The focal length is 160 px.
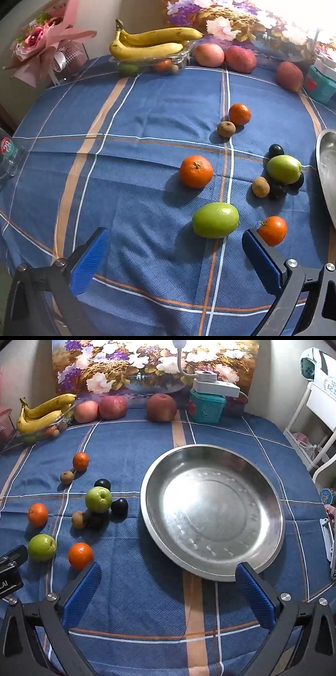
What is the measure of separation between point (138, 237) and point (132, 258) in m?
0.027

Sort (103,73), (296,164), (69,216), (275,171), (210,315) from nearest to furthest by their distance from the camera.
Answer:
(210,315), (296,164), (275,171), (69,216), (103,73)

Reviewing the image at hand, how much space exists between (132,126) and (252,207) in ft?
0.709

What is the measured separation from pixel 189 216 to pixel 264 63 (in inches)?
17.38

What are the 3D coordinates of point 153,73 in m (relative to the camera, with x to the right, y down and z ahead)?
(-0.035, -0.219, 0.321)

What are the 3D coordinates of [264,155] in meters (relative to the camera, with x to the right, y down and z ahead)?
(0.142, -0.022, 0.204)

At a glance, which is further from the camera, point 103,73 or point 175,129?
point 103,73

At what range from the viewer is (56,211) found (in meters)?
0.201

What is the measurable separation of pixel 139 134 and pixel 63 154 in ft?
0.493

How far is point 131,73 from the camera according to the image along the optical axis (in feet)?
1.069

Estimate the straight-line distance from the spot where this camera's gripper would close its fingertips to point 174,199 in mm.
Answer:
65

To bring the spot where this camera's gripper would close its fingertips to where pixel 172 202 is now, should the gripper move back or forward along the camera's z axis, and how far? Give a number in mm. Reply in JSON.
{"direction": "forward", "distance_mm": 63}

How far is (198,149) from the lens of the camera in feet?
0.715

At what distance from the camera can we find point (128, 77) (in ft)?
1.078

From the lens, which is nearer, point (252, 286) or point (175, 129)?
point (252, 286)

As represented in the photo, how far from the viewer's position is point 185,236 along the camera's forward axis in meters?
0.170

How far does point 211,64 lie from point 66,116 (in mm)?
355

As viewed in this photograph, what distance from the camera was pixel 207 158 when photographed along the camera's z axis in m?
0.211

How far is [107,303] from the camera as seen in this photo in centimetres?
13.6

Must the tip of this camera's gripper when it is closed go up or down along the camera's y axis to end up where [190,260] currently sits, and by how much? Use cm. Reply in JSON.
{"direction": "down", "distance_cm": 5.7}

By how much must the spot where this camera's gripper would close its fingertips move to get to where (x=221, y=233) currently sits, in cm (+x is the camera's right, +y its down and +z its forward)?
(4.9, 2.0, 1.6)

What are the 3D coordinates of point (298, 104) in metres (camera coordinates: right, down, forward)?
(0.285, -0.152, 0.245)

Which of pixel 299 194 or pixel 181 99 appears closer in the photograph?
pixel 299 194

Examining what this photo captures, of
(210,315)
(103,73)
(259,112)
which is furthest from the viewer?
(103,73)

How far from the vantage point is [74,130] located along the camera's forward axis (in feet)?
0.895

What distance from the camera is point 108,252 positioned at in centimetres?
16.9

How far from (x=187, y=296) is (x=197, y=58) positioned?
445 mm
